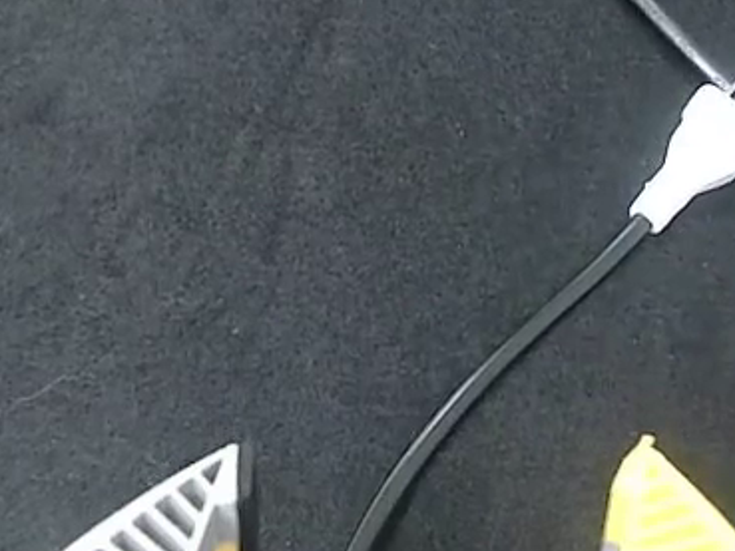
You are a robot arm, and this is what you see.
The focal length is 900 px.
the white plug at <704, 156> z-depth (millimeters):
237
the surface at <158, 452> z-depth (millimeters):
188
the surface at <379, 506> z-depth (millimeters):
192
